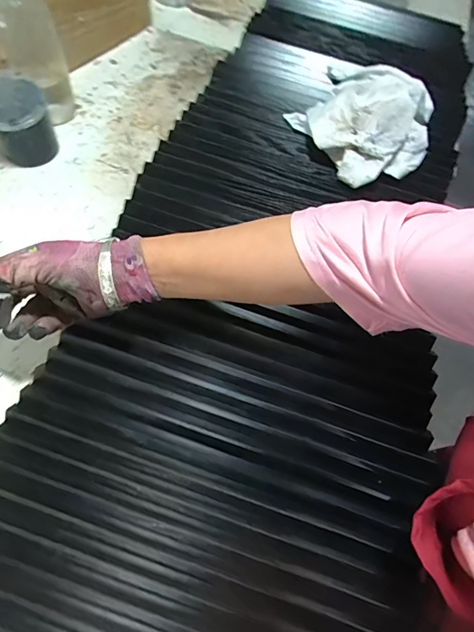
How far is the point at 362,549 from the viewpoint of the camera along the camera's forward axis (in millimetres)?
342

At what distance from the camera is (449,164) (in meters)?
0.577

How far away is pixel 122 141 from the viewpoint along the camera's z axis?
1.968ft

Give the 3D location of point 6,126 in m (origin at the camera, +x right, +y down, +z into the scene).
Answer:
(-0.293, -0.241, 0.498)

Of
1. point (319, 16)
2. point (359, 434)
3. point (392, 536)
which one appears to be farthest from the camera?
point (319, 16)

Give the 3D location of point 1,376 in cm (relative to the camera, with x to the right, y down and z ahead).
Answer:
(-25.4, 6.5, 42.4)

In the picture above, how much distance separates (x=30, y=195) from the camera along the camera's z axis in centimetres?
54.0

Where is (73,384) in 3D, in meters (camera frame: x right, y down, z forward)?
(-0.161, 0.067, 0.385)

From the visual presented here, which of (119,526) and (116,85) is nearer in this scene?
(119,526)

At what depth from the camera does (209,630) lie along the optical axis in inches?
12.15

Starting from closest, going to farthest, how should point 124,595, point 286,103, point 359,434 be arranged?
1. point 124,595
2. point 359,434
3. point 286,103

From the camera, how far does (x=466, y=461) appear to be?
0.288 m

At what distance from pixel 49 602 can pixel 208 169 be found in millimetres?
491

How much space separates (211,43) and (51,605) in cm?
89.1

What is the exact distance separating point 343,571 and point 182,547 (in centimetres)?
13.8

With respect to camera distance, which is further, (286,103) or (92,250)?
(286,103)

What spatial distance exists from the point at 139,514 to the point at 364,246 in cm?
29.4

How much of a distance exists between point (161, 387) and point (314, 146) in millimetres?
391

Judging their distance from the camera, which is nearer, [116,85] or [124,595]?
[124,595]

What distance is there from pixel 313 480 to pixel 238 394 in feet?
0.349

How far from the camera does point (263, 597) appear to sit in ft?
1.047

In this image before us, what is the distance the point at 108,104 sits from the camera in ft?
2.094

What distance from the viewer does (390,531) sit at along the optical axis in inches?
13.79
